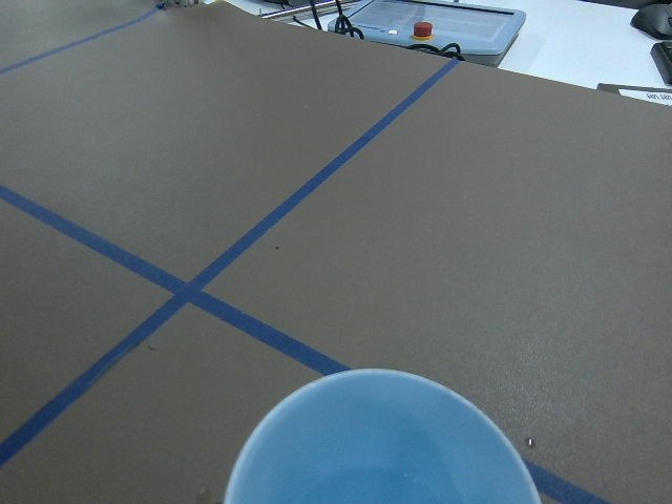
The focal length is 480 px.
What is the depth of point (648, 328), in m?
0.256
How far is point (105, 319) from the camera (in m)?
0.264
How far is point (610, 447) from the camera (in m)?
0.208
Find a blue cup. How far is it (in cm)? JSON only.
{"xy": [372, 436], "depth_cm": 15.7}
